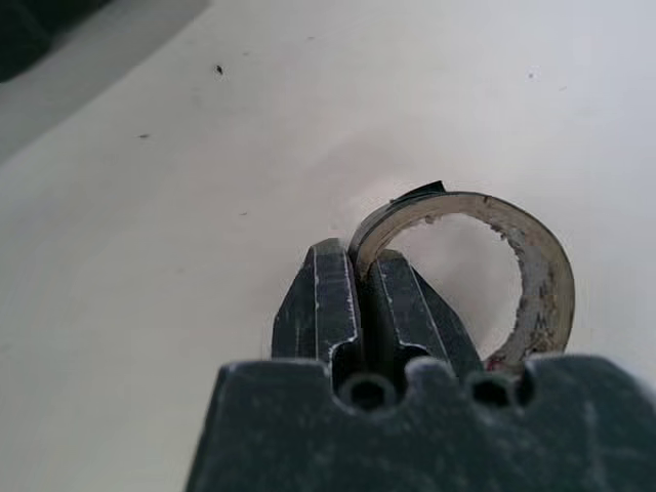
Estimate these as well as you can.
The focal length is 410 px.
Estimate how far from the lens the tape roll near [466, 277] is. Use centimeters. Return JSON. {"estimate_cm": 9.6}
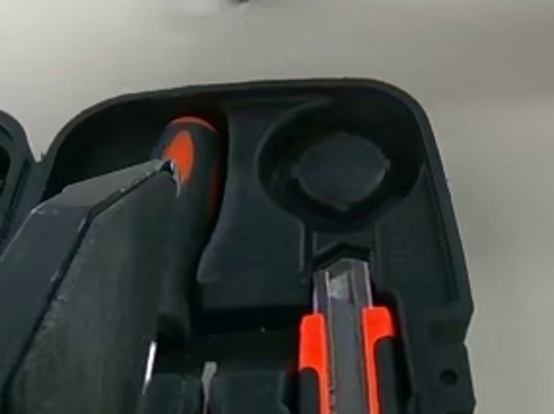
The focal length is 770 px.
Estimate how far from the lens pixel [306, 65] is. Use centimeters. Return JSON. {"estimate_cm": 33.4}
